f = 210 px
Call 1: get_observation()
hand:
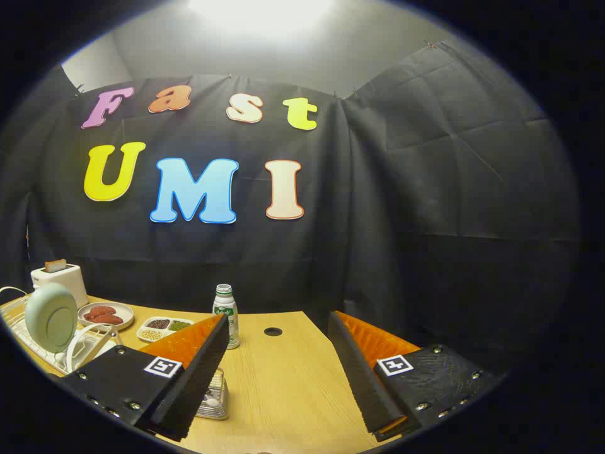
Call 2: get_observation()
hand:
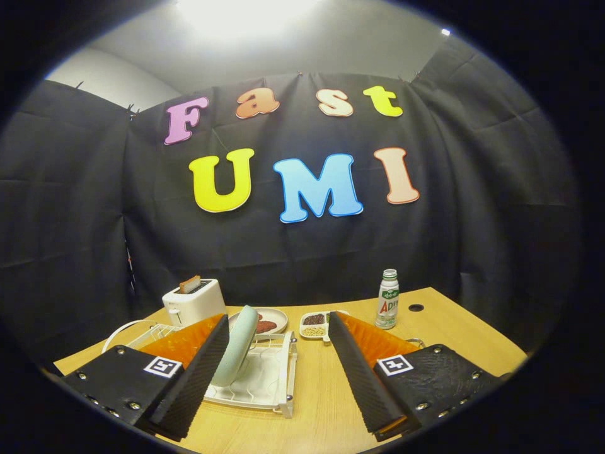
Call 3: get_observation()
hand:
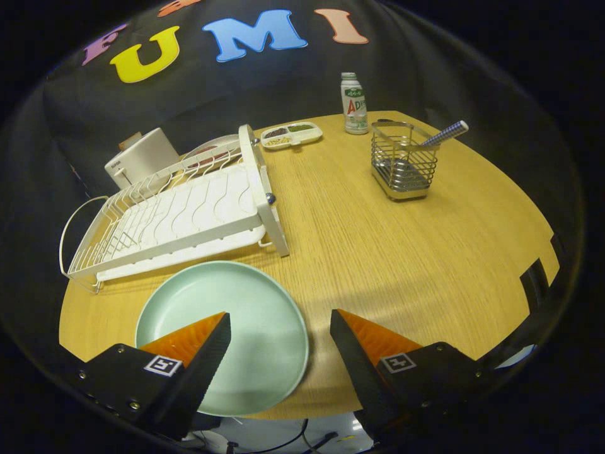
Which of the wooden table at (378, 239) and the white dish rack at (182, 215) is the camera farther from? the white dish rack
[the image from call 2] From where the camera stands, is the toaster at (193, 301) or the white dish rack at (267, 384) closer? the white dish rack
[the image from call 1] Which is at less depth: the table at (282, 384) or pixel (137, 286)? the table at (282, 384)
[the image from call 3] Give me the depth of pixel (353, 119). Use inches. about 16.4 in
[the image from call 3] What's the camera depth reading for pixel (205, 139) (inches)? about 26.6 in
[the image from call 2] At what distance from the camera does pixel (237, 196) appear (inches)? about 33.2 in
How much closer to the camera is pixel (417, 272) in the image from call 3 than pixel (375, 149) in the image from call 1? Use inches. 25.8 in
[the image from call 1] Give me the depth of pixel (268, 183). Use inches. about 33.5 in
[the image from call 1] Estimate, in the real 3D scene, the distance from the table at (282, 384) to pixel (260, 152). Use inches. about 36.8 in
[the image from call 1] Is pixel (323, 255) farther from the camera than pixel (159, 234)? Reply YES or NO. YES
